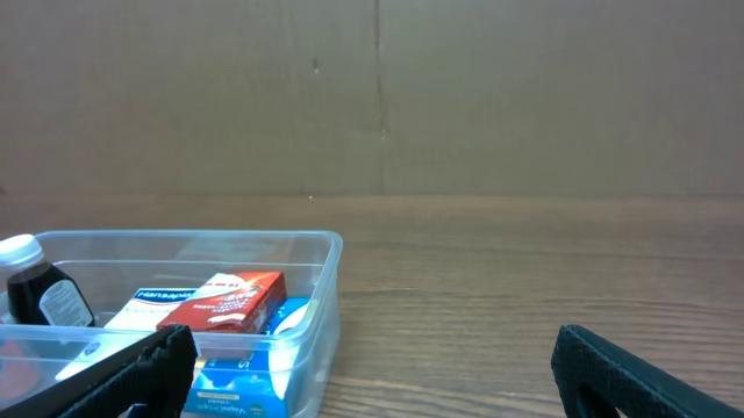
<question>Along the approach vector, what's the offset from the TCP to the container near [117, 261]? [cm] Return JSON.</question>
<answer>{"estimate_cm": 24.9}</answer>
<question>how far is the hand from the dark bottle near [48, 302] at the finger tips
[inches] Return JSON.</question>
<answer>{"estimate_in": 14.7}</answer>
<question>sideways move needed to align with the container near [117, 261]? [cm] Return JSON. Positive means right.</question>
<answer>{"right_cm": -25.6}</answer>
